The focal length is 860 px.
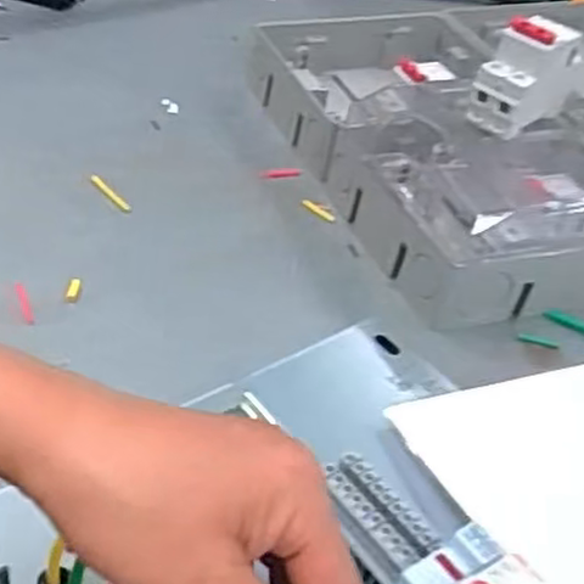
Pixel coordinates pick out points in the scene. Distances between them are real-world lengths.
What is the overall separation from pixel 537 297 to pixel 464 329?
56mm

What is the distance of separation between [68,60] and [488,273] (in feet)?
1.450

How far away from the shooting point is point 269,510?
291 millimetres

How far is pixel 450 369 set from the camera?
57.0 centimetres

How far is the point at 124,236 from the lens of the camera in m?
0.632

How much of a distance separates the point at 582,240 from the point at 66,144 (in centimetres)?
40.1

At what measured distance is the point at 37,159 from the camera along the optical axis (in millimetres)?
682

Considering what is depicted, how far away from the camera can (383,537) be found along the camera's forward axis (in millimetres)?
403

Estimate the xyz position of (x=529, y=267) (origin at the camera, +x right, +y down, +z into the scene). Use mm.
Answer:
(154, -17, 599)

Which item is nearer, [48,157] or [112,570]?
[112,570]

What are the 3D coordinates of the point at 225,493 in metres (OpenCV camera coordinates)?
(-0.022, 0.066, 0.286)

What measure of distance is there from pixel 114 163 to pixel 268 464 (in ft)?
1.468

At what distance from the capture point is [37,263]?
1.981 ft

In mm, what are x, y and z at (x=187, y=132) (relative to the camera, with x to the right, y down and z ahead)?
(-91, -141, 747)

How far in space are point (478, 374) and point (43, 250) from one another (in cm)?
31.3

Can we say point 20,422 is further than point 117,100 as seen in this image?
No

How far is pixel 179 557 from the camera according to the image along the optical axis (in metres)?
0.277

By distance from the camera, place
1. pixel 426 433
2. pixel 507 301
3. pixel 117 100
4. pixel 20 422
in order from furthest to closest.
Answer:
pixel 117 100 → pixel 507 301 → pixel 426 433 → pixel 20 422

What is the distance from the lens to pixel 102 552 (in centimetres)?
27.5

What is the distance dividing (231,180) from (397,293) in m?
0.173

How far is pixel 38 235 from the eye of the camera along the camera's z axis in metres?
0.624

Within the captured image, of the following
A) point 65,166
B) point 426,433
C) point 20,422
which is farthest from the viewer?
point 65,166

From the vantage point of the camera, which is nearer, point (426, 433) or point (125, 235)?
point (426, 433)
